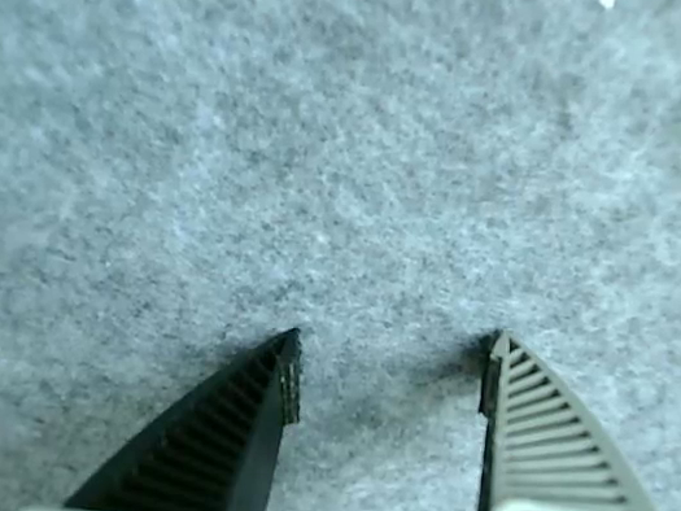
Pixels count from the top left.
So how far away from us is the point at x=349, y=337 in this picture?
Options: 29.3 centimeters | 14.1 centimeters
14.1 centimeters
Please determine how far apart the point at x=537, y=13 and the point at x=350, y=232 are.
Options: 3.4 centimeters | 1.3 centimeters | 5.4 centimeters | 2.1 centimeters
5.4 centimeters
Quick one: the point at x=537, y=13 or the point at x=350, y=232, which is farther out from the camera?
Options: the point at x=537, y=13 | the point at x=350, y=232
the point at x=350, y=232
In the actual world, the point at x=642, y=209 is how far from the point at x=99, y=204?
Options: 11.4 centimeters | 5.3 centimeters | 2.5 centimeters
11.4 centimeters
